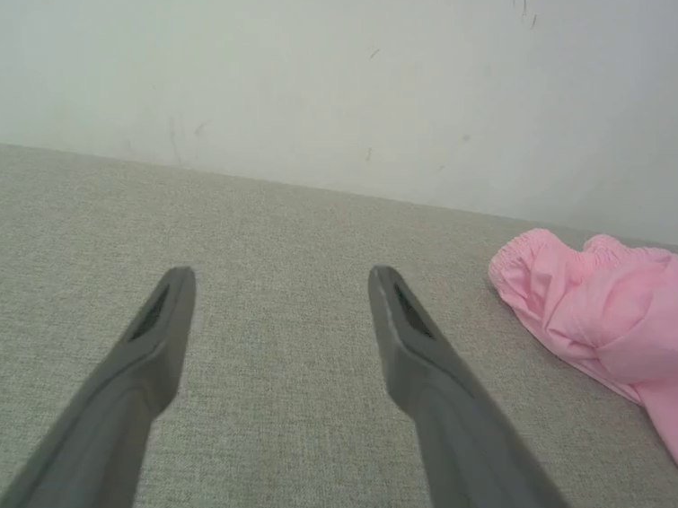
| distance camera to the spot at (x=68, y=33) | 485 millimeters |
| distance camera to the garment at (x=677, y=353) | 252 millimeters |
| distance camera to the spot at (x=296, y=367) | 236 millimeters |
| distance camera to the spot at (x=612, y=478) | 229 millimeters |
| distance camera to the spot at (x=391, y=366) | 87 millimeters |
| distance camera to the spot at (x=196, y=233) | 322 millimeters |
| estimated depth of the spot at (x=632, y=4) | 542 millimeters |
